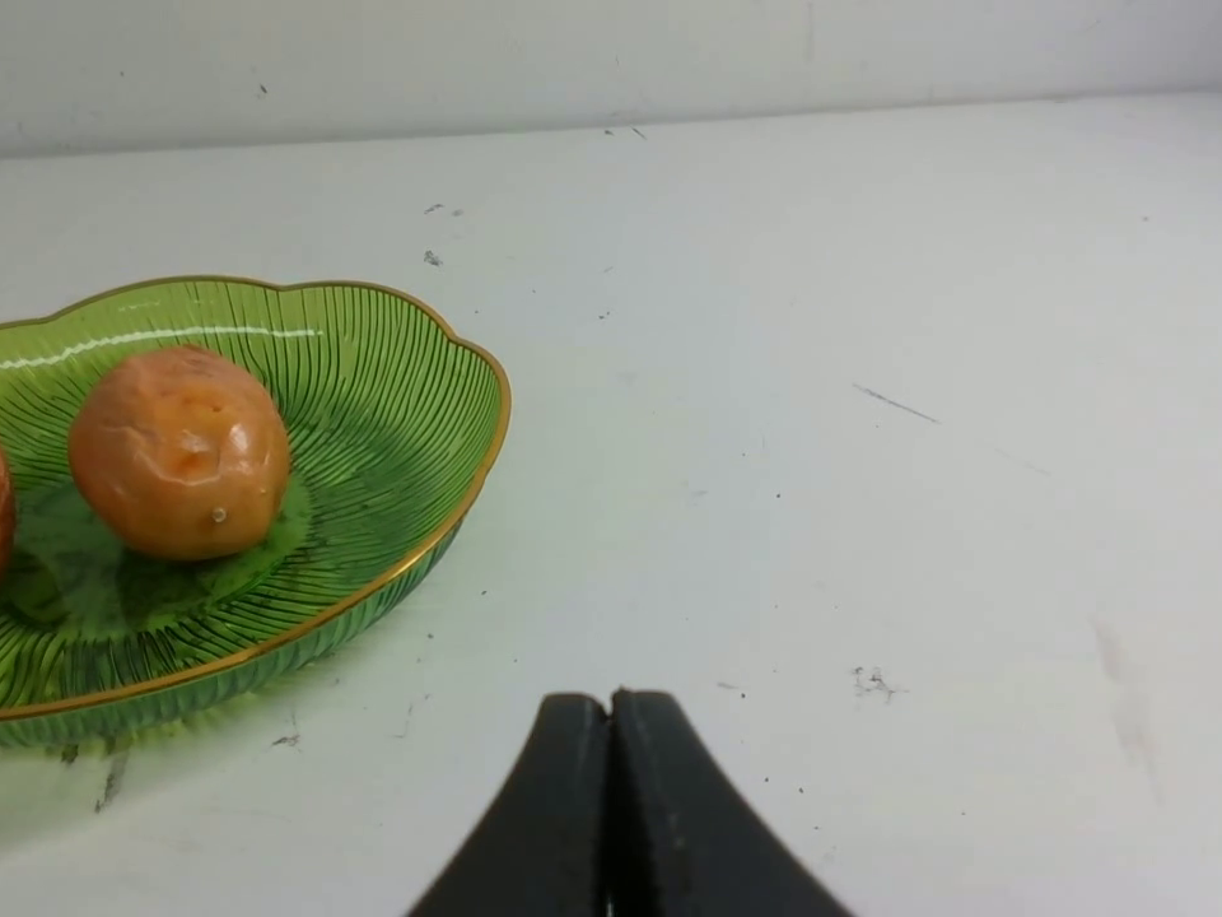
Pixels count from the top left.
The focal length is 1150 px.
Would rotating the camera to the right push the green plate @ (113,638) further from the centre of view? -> yes
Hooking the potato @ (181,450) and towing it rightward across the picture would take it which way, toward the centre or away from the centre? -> toward the centre
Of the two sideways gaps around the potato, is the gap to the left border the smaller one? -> yes
